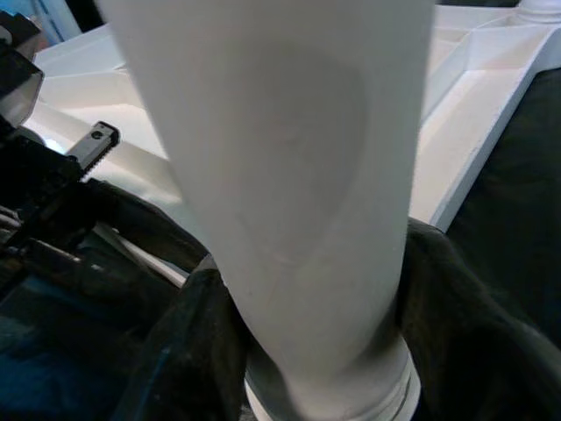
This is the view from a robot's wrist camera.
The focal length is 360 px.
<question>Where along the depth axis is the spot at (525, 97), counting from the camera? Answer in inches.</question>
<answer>Approximately 11.1 in</answer>
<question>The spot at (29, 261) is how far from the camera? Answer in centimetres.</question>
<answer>Approximately 12.8 cm</answer>
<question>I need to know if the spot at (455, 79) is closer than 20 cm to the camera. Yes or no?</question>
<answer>No</answer>
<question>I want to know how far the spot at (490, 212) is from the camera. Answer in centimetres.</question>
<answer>Approximately 19.1 cm</answer>
